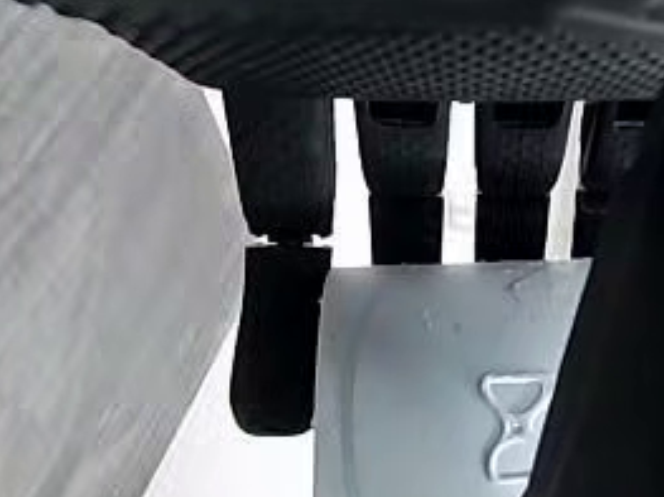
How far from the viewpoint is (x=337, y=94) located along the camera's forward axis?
97 mm

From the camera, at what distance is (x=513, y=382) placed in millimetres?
107

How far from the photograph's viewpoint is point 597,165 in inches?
5.00

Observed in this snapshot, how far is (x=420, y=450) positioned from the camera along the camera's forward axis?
0.359 ft

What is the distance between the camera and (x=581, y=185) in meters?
0.133

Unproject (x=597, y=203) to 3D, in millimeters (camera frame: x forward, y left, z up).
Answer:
(133, -48, 9)

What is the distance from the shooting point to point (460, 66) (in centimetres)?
8.3

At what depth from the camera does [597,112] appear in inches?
4.86

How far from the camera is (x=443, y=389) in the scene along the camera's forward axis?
0.110m

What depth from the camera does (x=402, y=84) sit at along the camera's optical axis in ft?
0.295

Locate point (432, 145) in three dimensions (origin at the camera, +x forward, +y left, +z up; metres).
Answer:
(0.130, -0.018, 0.018)

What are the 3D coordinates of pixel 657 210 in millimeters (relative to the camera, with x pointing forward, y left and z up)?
(47, -21, 3)
